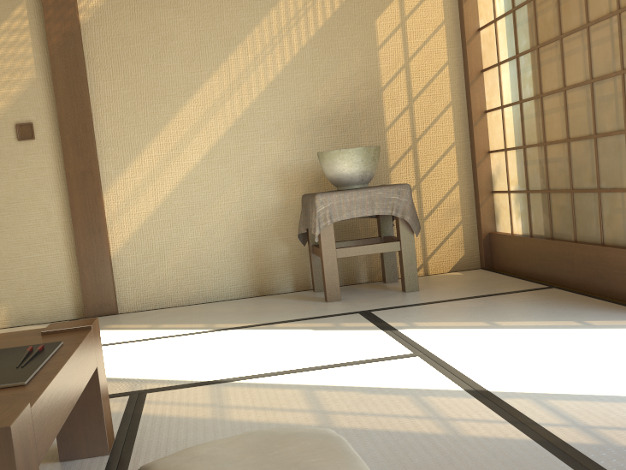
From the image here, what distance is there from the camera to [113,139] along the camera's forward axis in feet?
14.9

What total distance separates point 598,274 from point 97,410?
2.50m

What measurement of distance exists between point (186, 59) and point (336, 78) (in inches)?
36.2

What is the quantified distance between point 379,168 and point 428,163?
314 mm

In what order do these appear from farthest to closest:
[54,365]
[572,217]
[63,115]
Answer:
[63,115]
[572,217]
[54,365]

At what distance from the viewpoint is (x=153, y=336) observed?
3.65 metres

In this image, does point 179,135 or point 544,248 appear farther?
point 179,135

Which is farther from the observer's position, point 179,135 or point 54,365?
point 179,135

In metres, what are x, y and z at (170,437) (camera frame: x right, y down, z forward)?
(-0.39, 0.56, 2.07)

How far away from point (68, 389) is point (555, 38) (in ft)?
10.2

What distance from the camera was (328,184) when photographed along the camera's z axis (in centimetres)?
475

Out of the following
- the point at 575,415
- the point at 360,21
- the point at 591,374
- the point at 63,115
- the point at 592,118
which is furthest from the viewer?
the point at 360,21

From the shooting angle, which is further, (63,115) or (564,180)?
(63,115)

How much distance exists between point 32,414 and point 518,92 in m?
3.64

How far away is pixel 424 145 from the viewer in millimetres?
4832

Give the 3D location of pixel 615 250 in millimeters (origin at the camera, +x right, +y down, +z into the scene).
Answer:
(1330, 69, 3407)

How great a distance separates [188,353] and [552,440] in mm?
1748

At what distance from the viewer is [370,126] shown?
477 centimetres

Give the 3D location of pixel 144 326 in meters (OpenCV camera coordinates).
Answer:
(-0.89, 0.48, 3.95)

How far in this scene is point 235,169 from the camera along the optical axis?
4.66m

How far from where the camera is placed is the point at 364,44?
4.74m

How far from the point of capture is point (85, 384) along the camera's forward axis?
1.74 m

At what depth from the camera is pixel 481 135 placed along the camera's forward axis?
15.8 ft
